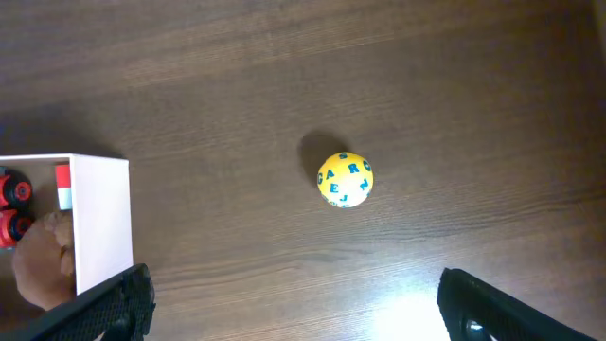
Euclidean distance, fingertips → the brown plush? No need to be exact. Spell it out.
three hundred fifty-nine millimetres
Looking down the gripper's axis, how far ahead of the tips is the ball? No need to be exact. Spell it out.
two hundred thirty-five millimetres
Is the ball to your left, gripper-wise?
nope
